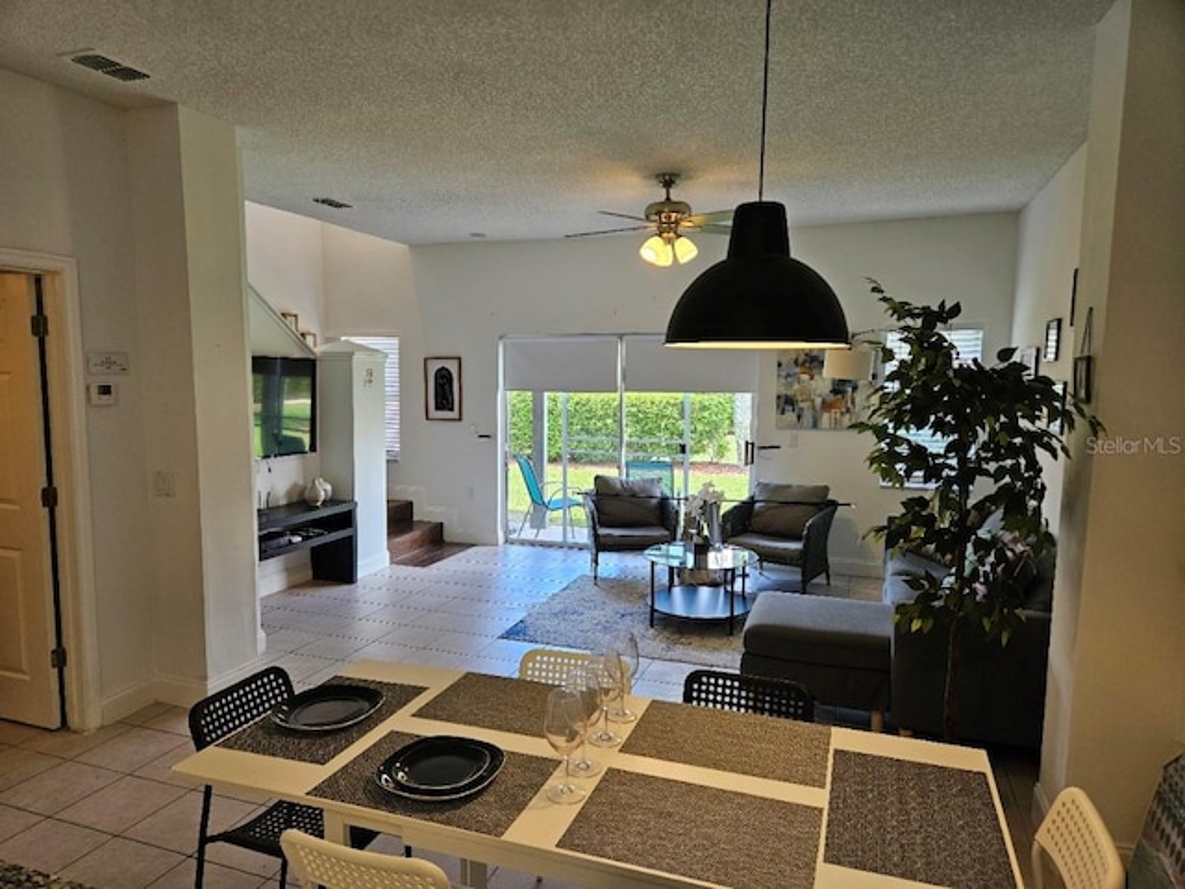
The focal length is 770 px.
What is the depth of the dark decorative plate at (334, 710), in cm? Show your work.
Edges: (271, 712), (381, 704)
True size ≈ 29.7 cm
Size in pixels = √((381 − 271)² + (712 − 704)²) = 110 px
Distance from the camera = focal length × true size / size in pixels = 770 × 29.7 / 110 = 207.9 cm
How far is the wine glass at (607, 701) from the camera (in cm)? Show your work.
Edges: (605, 654), (606, 747)
True size ≈ 23.1 cm
Size in pixels = √((606 − 605)² + (747 − 654)²) = 93 px
Distance from the camera = focal length × true size / size in pixels = 770 × 23.1 / 93 = 191.3 cm
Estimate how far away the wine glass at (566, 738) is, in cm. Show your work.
Edges: (563, 686), (563, 804)
True size ≈ 25.4 cm
Size in pixels = 804 − 686 = 118 px
Distance from the camera = focal length × true size / size in pixels = 770 × 25.4 / 118 = 165.7 cm
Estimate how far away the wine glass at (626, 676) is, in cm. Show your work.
Edges: (623, 632), (628, 722)
True size ≈ 23.5 cm
Size in pixels = √((628 − 623)² + (722 − 632)²) = 90 px
Distance from the camera = focal length × true size / size in pixels = 770 × 23.5 / 90 = 201.1 cm
